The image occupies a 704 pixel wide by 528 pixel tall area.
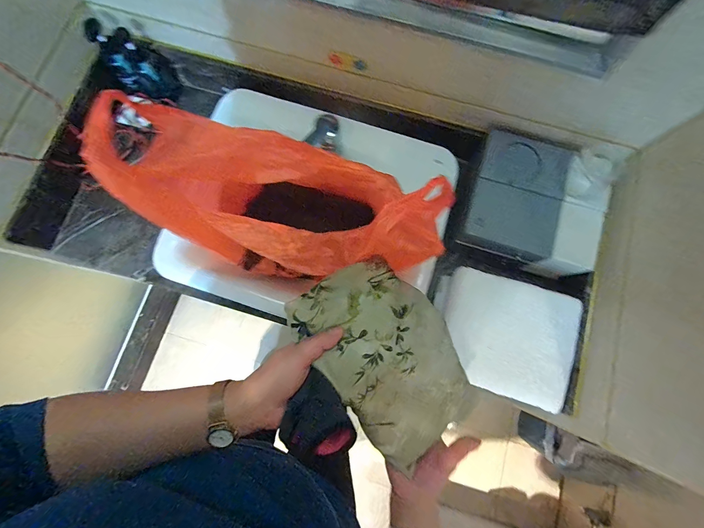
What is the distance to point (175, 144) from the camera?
0.448 meters

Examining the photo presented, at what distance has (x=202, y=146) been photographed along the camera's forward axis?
467 mm

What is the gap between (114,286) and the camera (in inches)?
45.56

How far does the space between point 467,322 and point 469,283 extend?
0.075 meters

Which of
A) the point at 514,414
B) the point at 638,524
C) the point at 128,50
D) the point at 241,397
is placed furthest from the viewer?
the point at 514,414

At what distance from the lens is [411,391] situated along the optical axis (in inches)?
15.02

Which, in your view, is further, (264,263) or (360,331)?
(264,263)

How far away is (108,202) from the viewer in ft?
2.577

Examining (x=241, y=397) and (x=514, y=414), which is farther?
(x=514, y=414)

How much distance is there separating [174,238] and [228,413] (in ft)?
1.435

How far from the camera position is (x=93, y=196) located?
30.32 inches

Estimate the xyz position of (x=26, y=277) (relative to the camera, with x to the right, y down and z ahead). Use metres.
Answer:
(-0.961, 0.039, 0.940)

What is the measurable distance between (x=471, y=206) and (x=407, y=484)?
507mm

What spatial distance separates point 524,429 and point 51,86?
6.084 feet

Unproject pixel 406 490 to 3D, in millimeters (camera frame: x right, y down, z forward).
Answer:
(68, 285, 401)

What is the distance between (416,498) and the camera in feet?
1.284

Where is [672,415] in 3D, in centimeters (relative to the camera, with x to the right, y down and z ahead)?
(46.1, 21.8, 45.9)

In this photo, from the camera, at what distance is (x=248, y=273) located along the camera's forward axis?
62.0 centimetres

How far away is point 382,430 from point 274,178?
1.364 ft

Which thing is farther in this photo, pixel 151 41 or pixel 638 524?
pixel 638 524

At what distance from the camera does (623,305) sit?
567mm

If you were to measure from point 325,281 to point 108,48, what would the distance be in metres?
0.773

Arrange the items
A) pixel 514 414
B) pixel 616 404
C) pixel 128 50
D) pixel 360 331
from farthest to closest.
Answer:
pixel 514 414 → pixel 128 50 → pixel 616 404 → pixel 360 331
